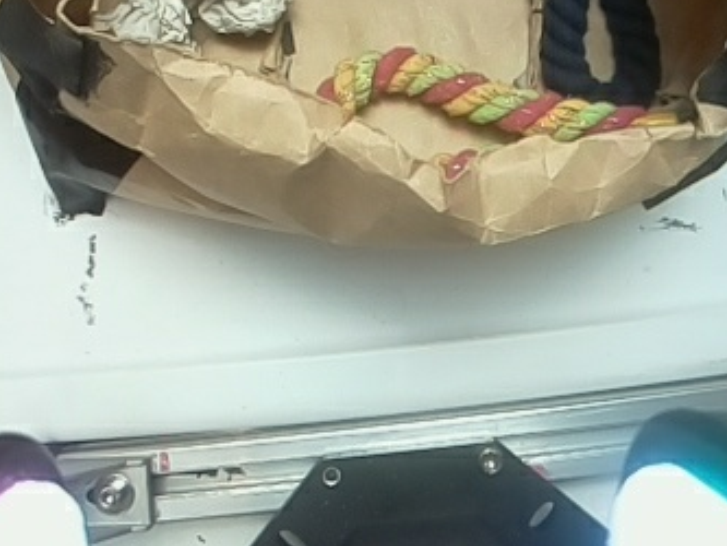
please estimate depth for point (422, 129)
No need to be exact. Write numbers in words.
twenty-nine centimetres
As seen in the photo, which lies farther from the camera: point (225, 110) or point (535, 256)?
point (535, 256)
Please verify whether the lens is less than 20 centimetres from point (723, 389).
no
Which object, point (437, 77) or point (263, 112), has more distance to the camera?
point (437, 77)
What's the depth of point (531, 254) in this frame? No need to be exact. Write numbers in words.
thirty centimetres
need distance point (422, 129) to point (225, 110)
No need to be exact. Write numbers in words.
twelve centimetres
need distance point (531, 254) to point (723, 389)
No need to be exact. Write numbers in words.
ten centimetres
